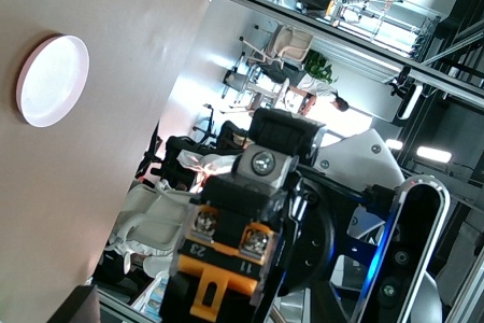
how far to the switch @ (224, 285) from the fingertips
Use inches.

2.0 in away.

